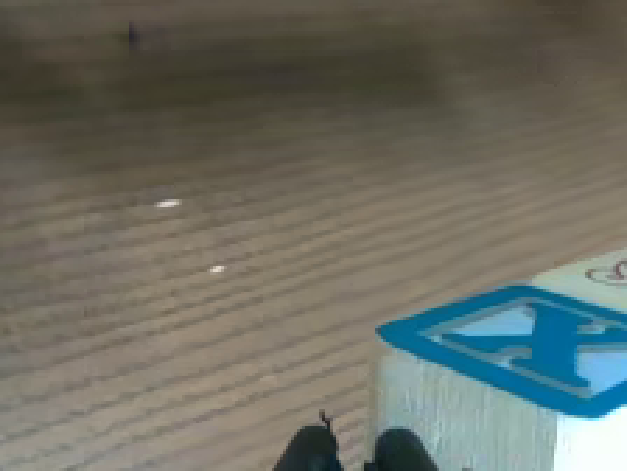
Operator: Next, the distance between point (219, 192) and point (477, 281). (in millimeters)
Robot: approximately 83 millimeters
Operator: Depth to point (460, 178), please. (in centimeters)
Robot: approximately 24.6 centimeters
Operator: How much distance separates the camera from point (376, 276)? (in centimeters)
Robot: approximately 22.5 centimeters
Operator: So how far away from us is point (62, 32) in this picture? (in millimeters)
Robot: approximately 179 millimeters
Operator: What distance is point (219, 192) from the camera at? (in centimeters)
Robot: approximately 19.9 centimeters
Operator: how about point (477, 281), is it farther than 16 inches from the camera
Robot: no
